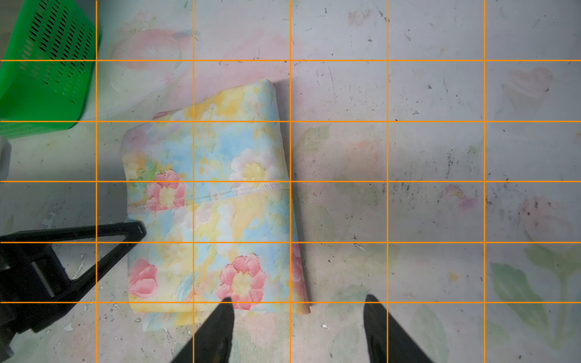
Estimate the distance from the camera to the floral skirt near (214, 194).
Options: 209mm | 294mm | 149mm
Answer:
209mm
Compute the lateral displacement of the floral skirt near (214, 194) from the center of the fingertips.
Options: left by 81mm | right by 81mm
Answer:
left by 81mm
